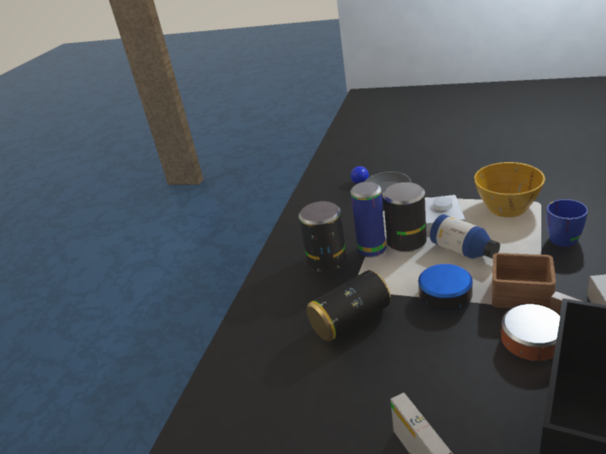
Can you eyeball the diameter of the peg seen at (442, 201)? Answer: roughly 3.7 cm
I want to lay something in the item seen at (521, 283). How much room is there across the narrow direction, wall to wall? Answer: roughly 6.4 cm
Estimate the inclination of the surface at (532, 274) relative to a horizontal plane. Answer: roughly 89 deg
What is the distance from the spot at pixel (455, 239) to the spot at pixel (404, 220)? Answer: roughly 9.3 cm
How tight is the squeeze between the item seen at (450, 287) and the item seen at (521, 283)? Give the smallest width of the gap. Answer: roughly 2.9 cm
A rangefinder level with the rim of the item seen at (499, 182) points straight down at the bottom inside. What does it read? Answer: roughly 6.1 cm
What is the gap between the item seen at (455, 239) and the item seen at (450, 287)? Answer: roughly 4.8 cm
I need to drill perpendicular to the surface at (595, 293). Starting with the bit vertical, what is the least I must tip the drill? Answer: roughly 89 deg
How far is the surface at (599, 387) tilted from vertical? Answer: roughly 90 deg
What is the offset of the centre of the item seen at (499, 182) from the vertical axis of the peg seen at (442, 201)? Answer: roughly 12.4 cm
